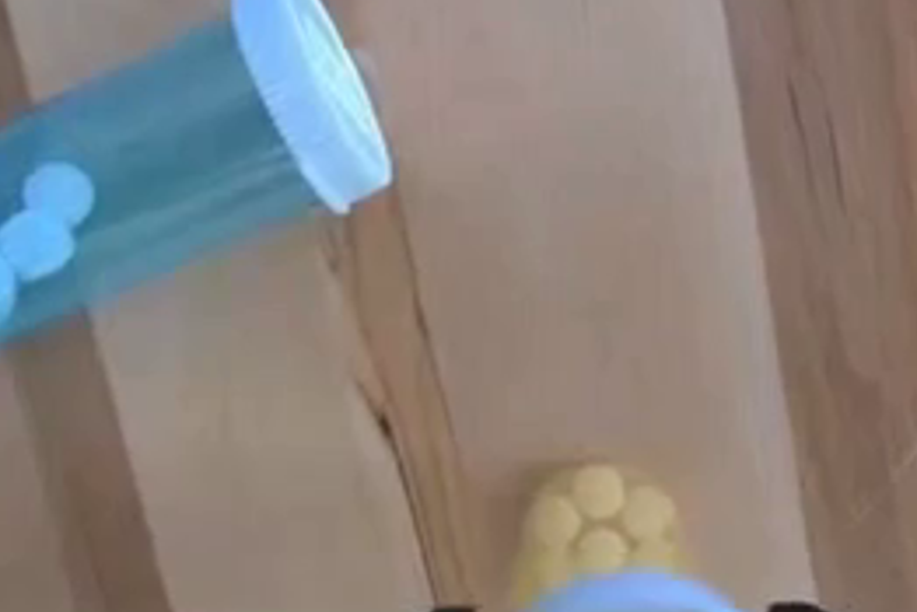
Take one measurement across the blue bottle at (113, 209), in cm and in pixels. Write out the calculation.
Physical span ≈ 2.4 cm
Edges: (53, 98), (150, 277)
Span in pixels = √((150 − 53)² + (277 − 98)²) = 204 px
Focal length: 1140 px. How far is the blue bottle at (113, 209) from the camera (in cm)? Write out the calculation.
Depth = focal length × physical span ÷ span in pixels = 1140 × 2.4 ÷ 204 = 13.4 cm
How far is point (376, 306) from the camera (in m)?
0.147
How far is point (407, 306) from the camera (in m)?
0.147
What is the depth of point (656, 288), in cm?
14.6
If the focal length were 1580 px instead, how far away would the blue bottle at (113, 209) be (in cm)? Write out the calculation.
Depth = focal length × physical span ÷ span in pixels = 1580 × 2.4 ÷ 204 = 18.6 cm
